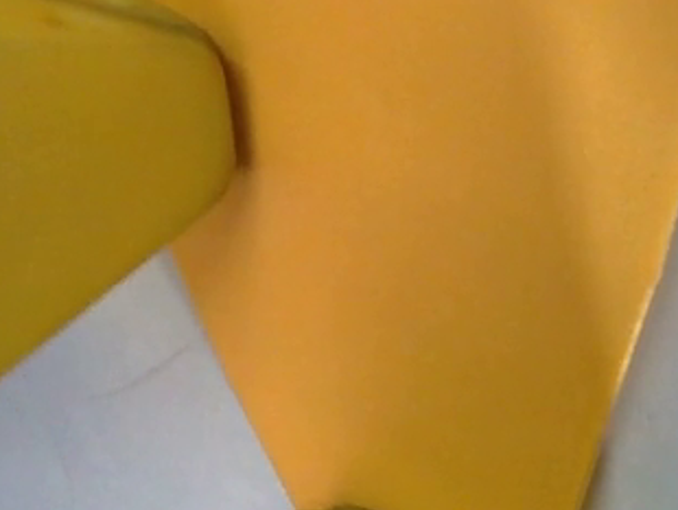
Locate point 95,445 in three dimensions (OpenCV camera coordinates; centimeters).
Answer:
(-3.8, 3.0, 13.4)

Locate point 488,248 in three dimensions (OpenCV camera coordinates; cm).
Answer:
(1.2, -0.1, 6.7)

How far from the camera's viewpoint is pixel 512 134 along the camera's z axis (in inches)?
2.46

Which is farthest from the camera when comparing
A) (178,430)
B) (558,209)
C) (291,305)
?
(178,430)

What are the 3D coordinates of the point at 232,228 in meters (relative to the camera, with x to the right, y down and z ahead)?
(-0.011, -0.003, 0.088)

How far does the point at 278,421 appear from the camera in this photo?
9.4 centimetres

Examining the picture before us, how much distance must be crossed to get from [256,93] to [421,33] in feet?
0.064

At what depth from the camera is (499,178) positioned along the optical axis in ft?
0.212

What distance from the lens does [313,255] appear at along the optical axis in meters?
0.081

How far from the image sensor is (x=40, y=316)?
0.070 meters

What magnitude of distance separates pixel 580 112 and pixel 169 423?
0.246ft

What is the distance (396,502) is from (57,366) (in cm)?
6.9

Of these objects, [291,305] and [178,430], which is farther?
[178,430]

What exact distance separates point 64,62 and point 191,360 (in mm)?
48

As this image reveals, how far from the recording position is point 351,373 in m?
0.083

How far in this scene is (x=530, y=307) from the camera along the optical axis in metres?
0.066

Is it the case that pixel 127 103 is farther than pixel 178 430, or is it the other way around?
pixel 178 430

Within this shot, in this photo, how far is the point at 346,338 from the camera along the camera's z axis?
0.082 m

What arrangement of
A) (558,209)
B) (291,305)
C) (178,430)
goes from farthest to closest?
(178,430) → (291,305) → (558,209)

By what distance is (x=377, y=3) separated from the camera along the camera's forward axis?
6.7cm

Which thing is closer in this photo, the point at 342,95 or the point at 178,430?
the point at 342,95
